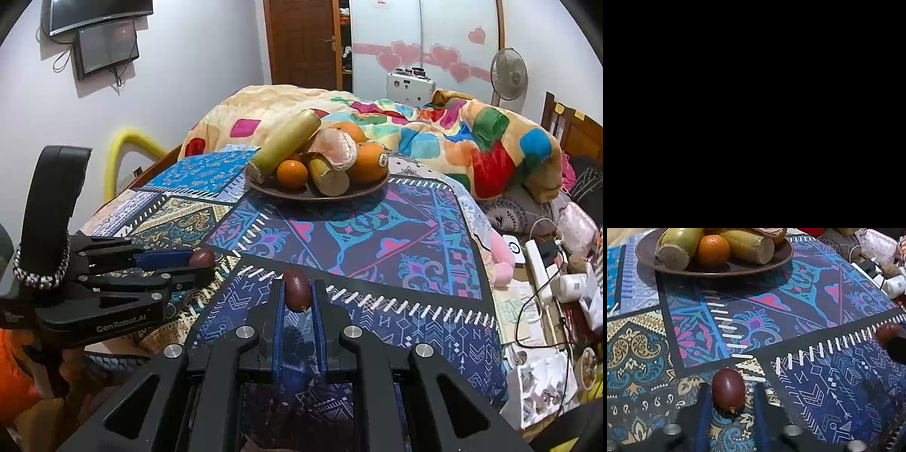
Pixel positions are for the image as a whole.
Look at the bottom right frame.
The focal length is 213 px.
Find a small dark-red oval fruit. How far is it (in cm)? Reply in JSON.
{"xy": [727, 394], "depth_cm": 11.2}
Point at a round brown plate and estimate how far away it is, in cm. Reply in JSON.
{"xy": [649, 260], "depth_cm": 20.7}
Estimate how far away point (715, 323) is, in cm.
17.2
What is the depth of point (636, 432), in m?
0.106
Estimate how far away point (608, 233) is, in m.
0.400
